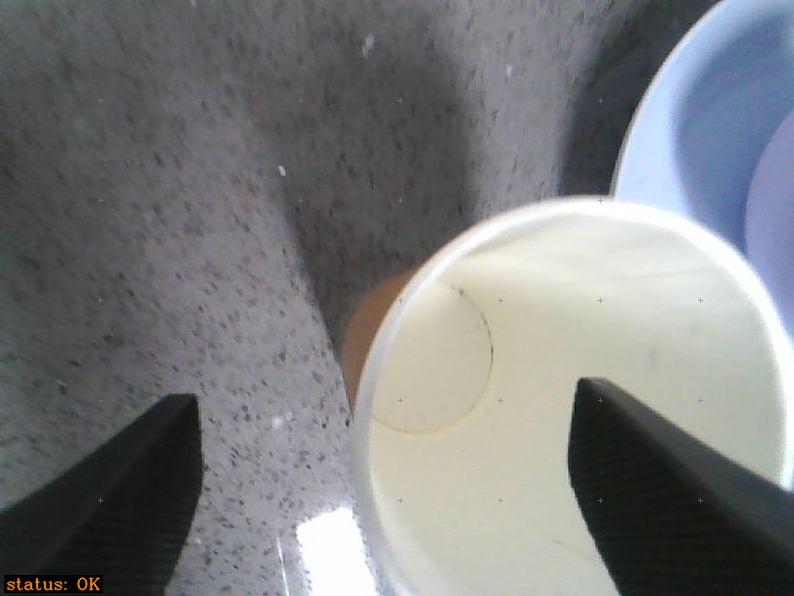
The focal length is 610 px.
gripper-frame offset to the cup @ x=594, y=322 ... 5.7cm to the right; 0.0cm up; 4.4cm forward.
